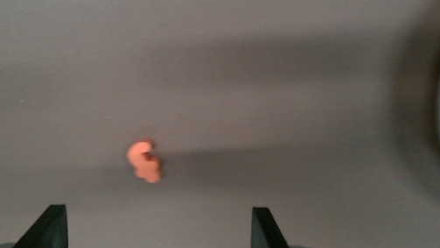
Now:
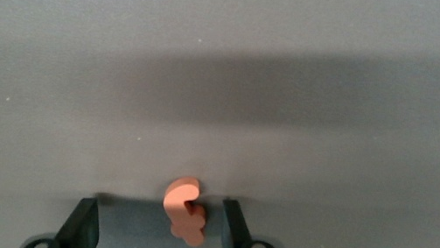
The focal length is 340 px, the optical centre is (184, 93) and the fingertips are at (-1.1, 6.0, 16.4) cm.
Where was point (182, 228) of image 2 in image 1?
[142, 171]
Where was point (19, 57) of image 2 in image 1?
[12, 66]
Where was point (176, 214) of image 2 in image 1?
[137, 162]
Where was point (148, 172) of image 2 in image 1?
[114, 138]
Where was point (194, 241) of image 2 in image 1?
[152, 179]
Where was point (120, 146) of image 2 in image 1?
[92, 124]
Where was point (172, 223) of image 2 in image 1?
[134, 168]
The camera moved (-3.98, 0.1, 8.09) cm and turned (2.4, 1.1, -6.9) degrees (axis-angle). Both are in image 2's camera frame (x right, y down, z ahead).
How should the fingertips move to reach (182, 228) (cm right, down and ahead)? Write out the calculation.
In image 1: (142, 171)
Lens distortion: small
Corrected for the turn = (142, 171) rotated by (-2.4, -1.1, 6.9) degrees = (125, 180)
Shift in x = 125 - 182 = -57 px
Pixels from centre = 125 - 184 = -59 px
Depth = (focal length × move right - pixels from centre × move ahead) / shift = (340 × (-3.98) - (-59) × 8.09) / (-57) = (-1353.2 - (-477.31)) / (-57) = -875.89 / (-57) = 15.4 cm
Right of the camera = (x - centre x) × depth / focal length = (182 - 184) × 15.4 / 340 = -0.1 cm
Down from the camera = (y - centre y) × depth / focal length = (228 - 93) × 15.4 / 340 = 6.1 cm
Offset = (right, down, depth) - fingertips = (-0.1, 6.1, 15.4) - (-1.1, 6.0, 16.4) = (1.0, 0.1, -1.0) cm
Between the fingers? yes
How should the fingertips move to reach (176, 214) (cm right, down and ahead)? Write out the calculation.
In image 1: (137, 162)
Lens distortion: small
Corrected for the turn = (137, 162) rotated by (-2.4, -1.1, 6.9) degrees = (121, 171)
Shift in x = 121 - 176 = -55 px
Pixels from centre = 121 - 184 = -63 px
Depth = (focal length × move right - pixels from centre × move ahead) / shift = (340 × (-3.98) - (-63) × 8.09) / (-55) = (-1353.2 - (-509.67)) / (-55) = -843.53 / (-55) = 15.3 cm
Right of the camera = (x - centre x) × depth / focal length = (176 - 184) × 15.3 / 340 = -0.4 cm
Down from the camera = (y - centre y) × depth / focal length = (214 - 93) × 15.3 / 340 = 5.4 cm
Offset = (right, down, depth) - fingertips = (-0.4, 5.4, 15.3) - (-1.1, 6.0, 16.4) = (0.7, -0.6, -1.1) cm
Between the fingers? yes
